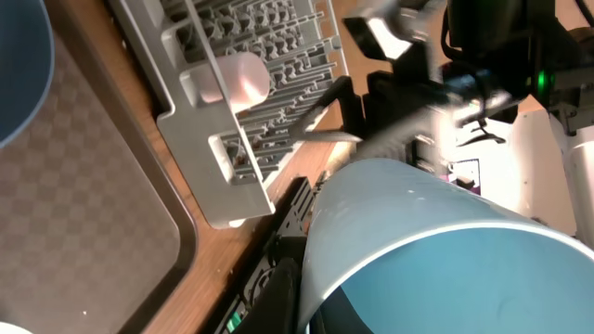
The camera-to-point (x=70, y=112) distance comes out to 10.1 inches.
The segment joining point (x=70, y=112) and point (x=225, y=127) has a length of 5.2 inches.
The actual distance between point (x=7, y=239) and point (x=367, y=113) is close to 12.1 inches.
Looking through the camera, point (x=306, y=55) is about 27.7 inches away.
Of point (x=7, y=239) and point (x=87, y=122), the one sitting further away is point (x=87, y=122).
